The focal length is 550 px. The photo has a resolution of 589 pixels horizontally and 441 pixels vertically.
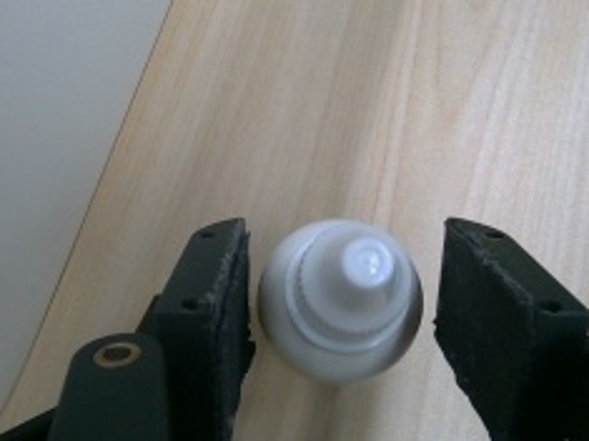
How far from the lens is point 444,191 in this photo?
15.7cm

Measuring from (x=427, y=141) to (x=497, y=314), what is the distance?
0.09 metres

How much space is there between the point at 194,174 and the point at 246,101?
0.089ft

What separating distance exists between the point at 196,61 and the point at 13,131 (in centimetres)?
7.4

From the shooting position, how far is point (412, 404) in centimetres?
14.3

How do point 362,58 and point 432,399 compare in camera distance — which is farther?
point 362,58

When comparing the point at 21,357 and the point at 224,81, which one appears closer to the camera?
the point at 21,357

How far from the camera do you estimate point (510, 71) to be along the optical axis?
167mm

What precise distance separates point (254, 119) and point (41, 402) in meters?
0.10

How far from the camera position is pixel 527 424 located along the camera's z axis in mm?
74

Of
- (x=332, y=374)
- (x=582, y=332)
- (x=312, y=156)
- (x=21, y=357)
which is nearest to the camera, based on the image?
(x=582, y=332)

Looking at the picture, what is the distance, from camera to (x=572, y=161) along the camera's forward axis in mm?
160

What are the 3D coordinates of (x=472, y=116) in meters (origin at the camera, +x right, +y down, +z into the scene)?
(0.053, -0.031, 0.163)

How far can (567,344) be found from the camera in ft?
0.23

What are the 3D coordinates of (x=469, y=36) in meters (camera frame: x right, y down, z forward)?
(0.055, -0.058, 0.169)

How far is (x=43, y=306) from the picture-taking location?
141 mm

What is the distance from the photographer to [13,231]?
0.378 feet

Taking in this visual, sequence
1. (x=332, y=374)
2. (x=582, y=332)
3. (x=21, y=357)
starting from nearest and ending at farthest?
1. (x=582, y=332)
2. (x=332, y=374)
3. (x=21, y=357)

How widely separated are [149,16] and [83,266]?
0.07 meters

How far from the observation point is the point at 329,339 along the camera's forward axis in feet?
0.30

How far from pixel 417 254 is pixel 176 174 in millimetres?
72

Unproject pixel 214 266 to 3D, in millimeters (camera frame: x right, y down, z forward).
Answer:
(-13, 7, 86)
